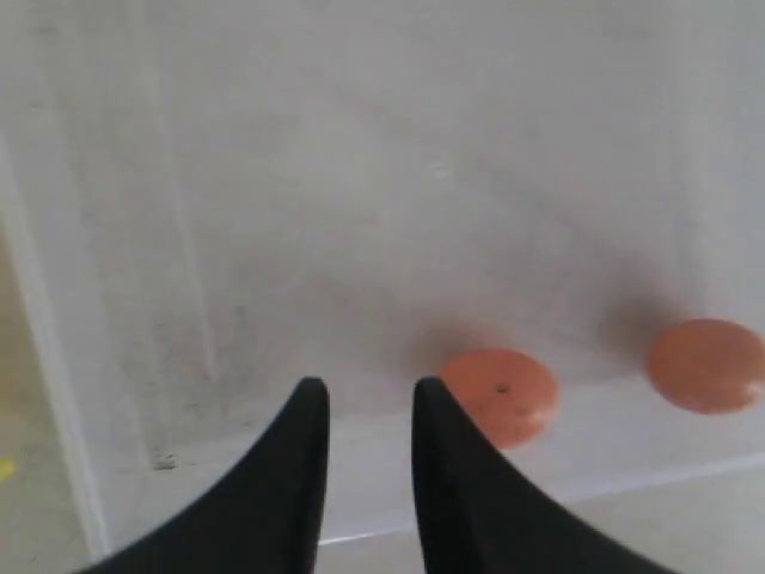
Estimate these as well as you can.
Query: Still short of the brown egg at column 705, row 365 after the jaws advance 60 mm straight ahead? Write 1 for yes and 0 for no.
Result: 1
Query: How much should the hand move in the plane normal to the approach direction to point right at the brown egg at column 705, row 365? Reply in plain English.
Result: To center the brown egg at column 705, row 365 on the tool axis, the gripper moves 146 mm right and 63 mm down.
